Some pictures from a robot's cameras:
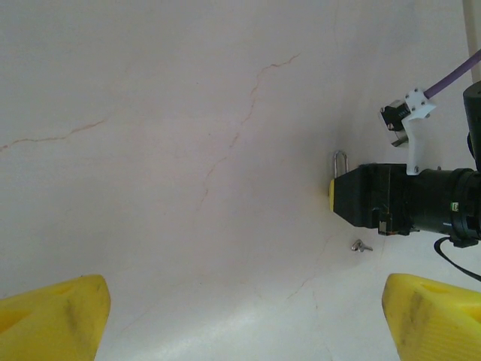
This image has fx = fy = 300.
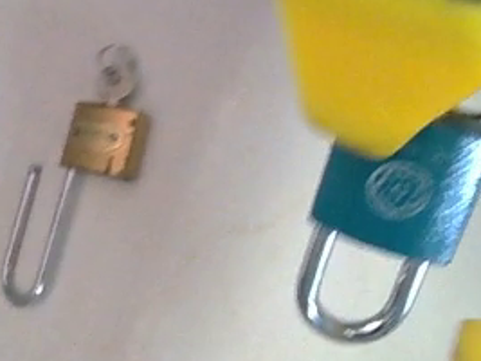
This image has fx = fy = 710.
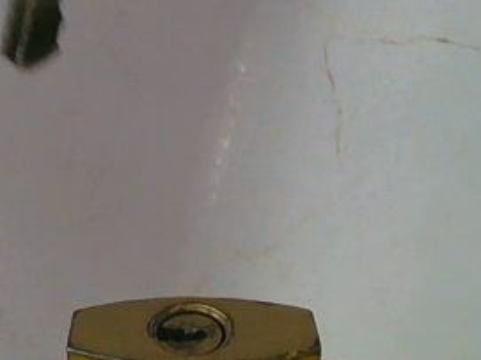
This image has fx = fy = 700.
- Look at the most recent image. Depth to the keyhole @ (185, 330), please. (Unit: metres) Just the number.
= 0.084
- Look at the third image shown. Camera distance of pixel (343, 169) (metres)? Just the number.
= 0.214
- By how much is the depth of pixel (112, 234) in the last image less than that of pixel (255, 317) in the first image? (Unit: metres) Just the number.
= 0.056
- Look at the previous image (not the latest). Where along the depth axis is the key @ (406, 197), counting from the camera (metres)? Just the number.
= 0.119
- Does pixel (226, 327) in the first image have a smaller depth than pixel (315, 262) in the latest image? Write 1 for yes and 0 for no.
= 0
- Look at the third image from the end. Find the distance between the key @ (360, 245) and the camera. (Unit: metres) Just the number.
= 0.377
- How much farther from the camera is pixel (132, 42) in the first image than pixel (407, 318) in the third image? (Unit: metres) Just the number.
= 0.054
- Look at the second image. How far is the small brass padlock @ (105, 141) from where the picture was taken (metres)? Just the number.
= 0.254
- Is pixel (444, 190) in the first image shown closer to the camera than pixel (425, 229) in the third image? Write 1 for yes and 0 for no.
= 0
